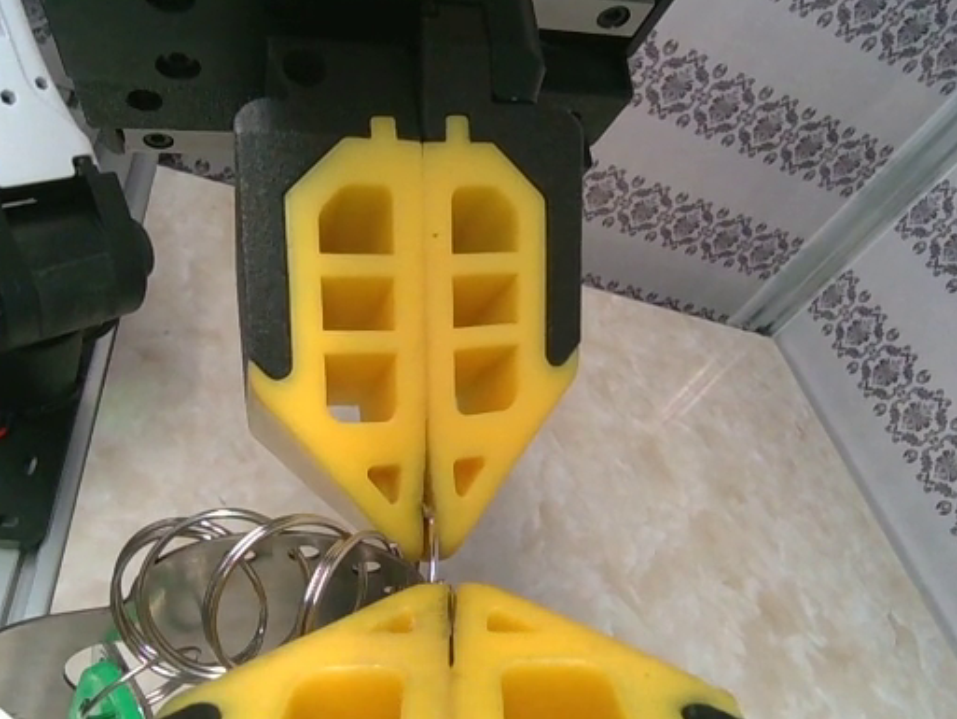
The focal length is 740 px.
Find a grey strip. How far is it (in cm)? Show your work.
Pixel: (687, 90)
Edges: (740, 151), (771, 87)
Size in pixels = sqrt((771 - 740)^2 + (151 - 87)^2) = 71 px
Real size: about 6.8 cm
Distance from the camera = focal length * real size / size in pixels = 740 * 6.8 / 71 = 70.9 cm
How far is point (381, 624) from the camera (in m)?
0.08
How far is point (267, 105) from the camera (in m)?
0.10
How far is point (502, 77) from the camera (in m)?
0.11
